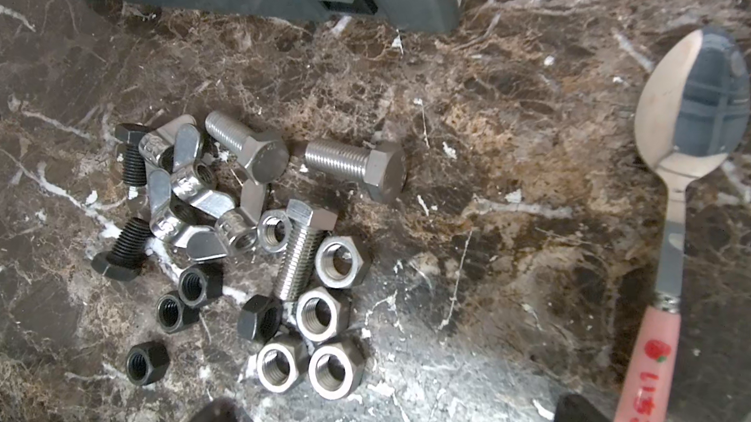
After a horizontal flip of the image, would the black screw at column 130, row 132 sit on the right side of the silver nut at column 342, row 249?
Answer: yes
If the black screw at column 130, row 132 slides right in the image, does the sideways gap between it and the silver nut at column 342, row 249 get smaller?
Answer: yes
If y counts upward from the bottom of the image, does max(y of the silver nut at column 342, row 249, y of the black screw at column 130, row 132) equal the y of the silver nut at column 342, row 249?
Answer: no
